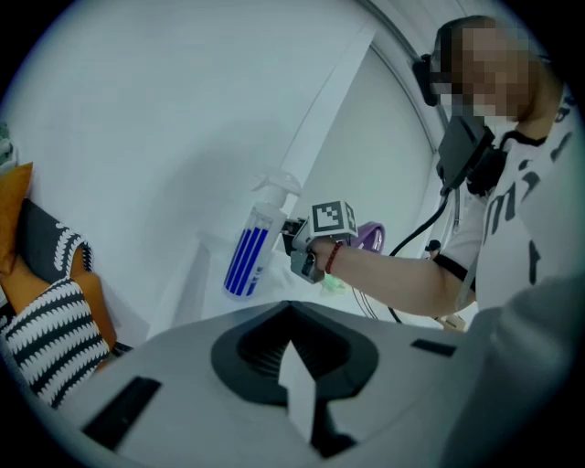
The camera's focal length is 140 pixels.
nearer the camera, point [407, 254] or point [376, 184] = Point [376, 184]
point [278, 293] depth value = 31 cm
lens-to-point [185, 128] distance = 25 cm
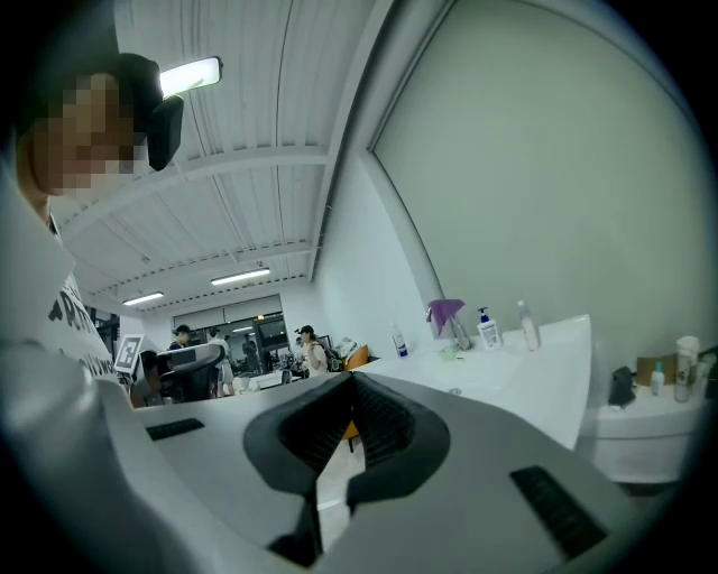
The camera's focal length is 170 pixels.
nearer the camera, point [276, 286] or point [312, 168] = Point [312, 168]
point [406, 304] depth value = 116 cm
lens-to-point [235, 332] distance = 405 cm
